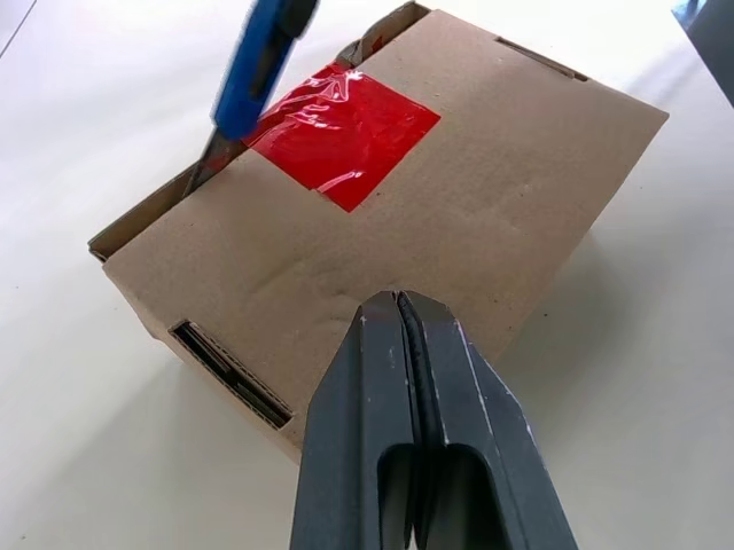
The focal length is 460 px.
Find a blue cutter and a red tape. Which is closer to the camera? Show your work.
Blue cutter: at (276, 22), depth ≈ 10.7 cm
Red tape: at (337, 134), depth ≈ 12.8 cm
Compare the depths: 10.7 < 12.8
Answer: blue cutter
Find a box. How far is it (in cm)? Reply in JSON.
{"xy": [248, 274], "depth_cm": 10.6}
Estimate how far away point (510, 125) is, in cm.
12.9
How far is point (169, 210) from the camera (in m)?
0.12
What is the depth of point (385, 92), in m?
0.14
